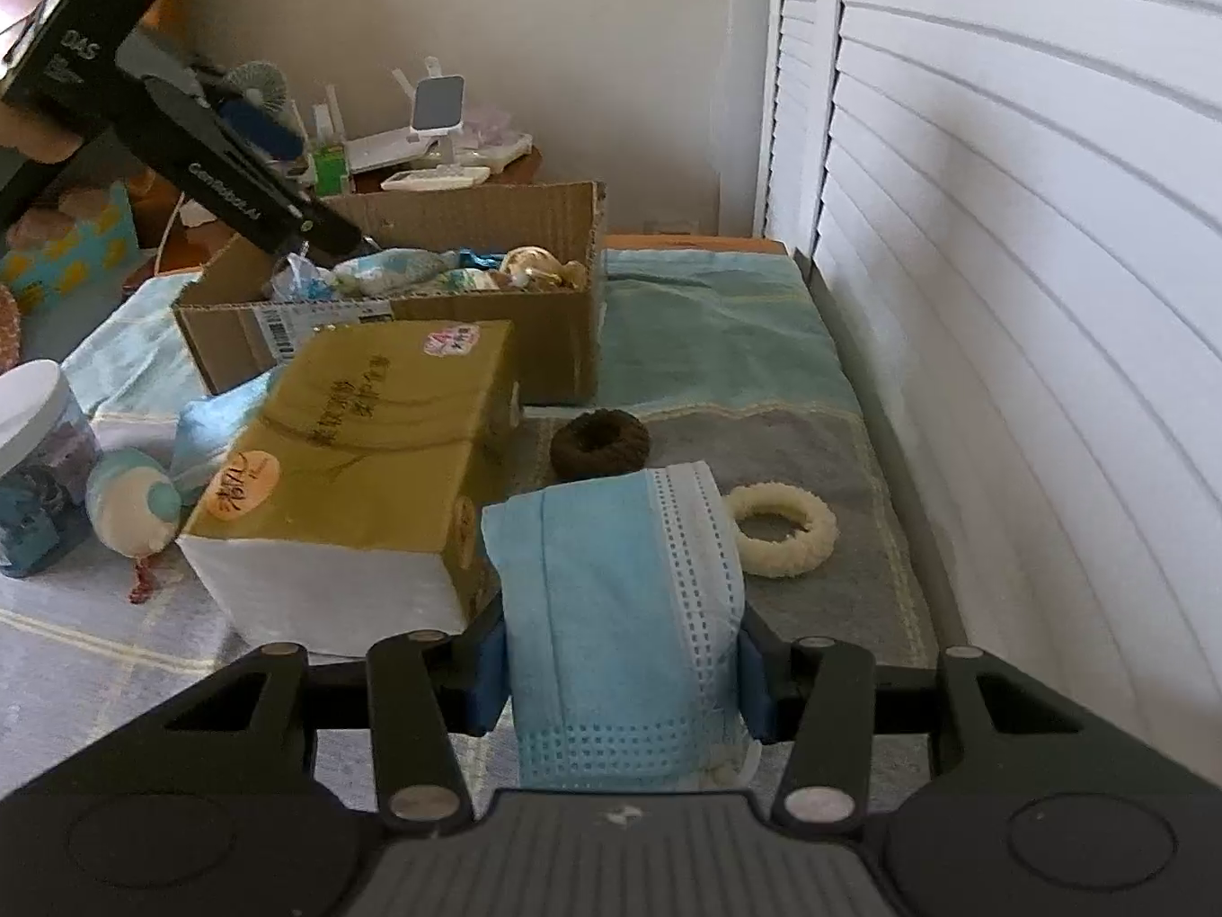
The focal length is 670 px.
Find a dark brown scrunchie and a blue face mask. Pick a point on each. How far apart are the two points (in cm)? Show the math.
Dark brown scrunchie: pixel (599, 444), depth ≈ 29.6 cm
Blue face mask: pixel (619, 574), depth ≈ 12.6 cm
Difference across the image ≈ 3.0 cm
Depth difference = 29.6 − 12.6 = 17.0 cm
Distance = √(difference across the image² + depth difference²) = √(3.0² + 17.0²) = 17.3 cm
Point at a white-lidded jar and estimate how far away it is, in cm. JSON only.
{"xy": [50, 452], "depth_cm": 24.5}
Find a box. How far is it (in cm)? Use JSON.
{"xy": [234, 334], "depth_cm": 29.8}
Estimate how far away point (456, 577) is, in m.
0.194
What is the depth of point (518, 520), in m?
0.137
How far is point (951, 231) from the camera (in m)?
0.249
